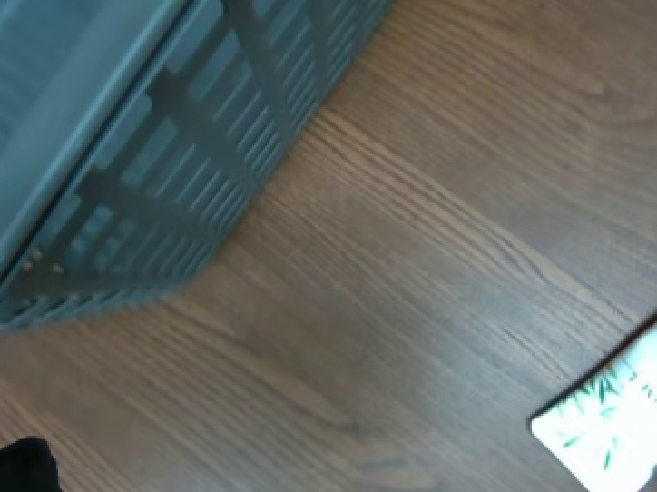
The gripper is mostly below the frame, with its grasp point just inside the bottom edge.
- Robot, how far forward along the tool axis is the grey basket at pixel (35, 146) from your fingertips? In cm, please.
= 6.7
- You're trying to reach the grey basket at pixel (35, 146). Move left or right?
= left
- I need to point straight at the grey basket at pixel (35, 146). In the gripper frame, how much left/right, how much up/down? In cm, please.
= left: 7.6, up: 3.6
